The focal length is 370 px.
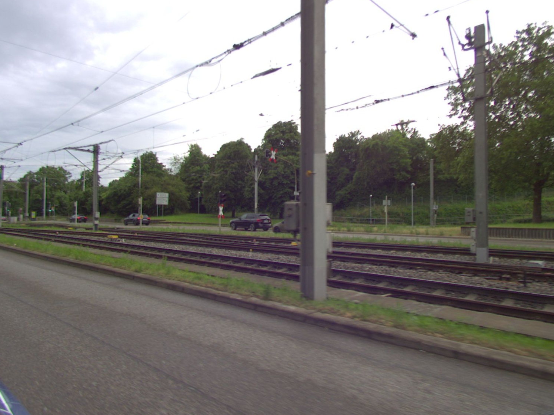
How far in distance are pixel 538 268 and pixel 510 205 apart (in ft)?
186

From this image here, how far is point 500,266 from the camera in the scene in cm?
1035

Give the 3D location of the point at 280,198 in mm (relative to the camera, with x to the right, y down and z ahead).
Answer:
(594, -1262, 53005)

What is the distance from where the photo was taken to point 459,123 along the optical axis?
107ft

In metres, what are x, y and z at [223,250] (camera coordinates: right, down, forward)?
(-2.43, 1.92, 17.02)

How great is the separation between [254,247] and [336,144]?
5011cm

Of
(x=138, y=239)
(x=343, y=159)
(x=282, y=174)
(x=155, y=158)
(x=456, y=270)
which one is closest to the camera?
(x=456, y=270)

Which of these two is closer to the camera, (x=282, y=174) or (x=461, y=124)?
(x=461, y=124)

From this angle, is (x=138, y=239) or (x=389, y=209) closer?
(x=138, y=239)

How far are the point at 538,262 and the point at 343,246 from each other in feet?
27.0

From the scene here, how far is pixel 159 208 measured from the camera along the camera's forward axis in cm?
6115

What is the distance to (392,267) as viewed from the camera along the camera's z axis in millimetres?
11154

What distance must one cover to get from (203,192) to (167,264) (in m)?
59.6

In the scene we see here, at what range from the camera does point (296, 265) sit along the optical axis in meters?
12.0

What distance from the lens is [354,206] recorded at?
58.9 meters

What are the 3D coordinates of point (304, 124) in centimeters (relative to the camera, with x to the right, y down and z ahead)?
(46, -136, 621)

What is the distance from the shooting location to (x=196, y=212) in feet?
236

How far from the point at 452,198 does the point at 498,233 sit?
1536 inches

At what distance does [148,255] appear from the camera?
14.1 meters

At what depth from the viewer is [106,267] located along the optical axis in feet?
33.0

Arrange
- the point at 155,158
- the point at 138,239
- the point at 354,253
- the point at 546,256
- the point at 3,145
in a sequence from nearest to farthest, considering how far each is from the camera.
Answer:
1. the point at 546,256
2. the point at 354,253
3. the point at 138,239
4. the point at 3,145
5. the point at 155,158

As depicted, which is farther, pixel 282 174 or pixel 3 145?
pixel 282 174

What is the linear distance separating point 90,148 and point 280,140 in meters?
31.0
